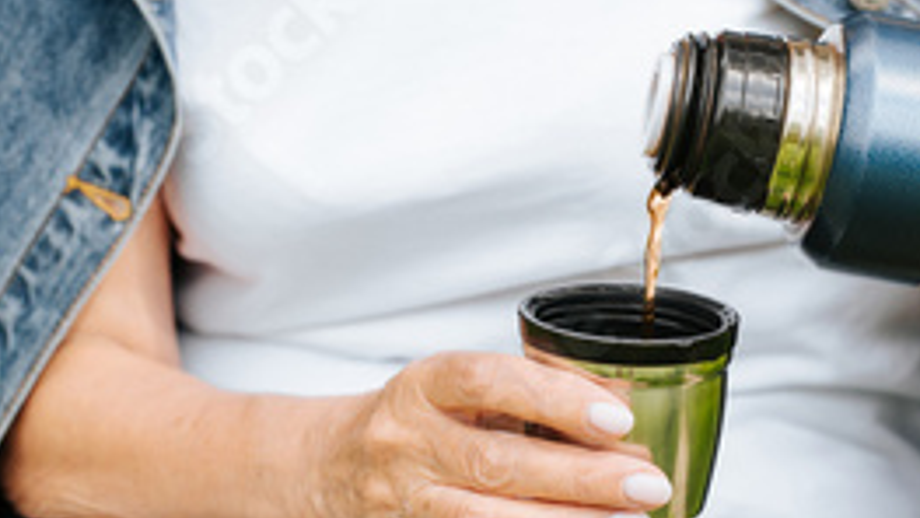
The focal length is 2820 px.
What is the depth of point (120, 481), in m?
1.11
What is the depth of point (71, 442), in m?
1.13
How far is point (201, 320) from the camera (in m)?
1.20
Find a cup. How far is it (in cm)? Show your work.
Position in the image: (648, 369)
Endpoints: (575, 285), (715, 467)
Apparent span = √((715 − 575)² + (467 − 285)²) = 230 px
True span ≈ 7.5 cm
Distance = focal length × true span ÷ apparent span = 2820 × 7.5 ÷ 230 = 92.0 cm
